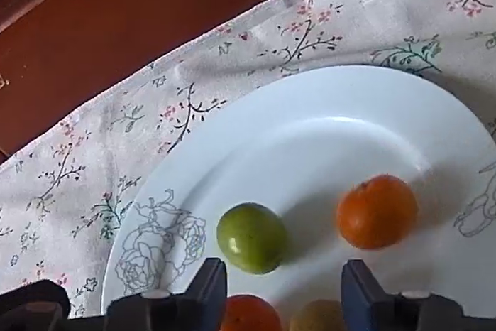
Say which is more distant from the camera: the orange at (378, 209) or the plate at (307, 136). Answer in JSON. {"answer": "plate"}
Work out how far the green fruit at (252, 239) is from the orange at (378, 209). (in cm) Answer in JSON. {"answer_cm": 5.6}
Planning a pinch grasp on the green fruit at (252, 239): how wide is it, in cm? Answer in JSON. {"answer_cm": 3.3}
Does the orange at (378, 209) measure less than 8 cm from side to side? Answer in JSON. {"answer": true}
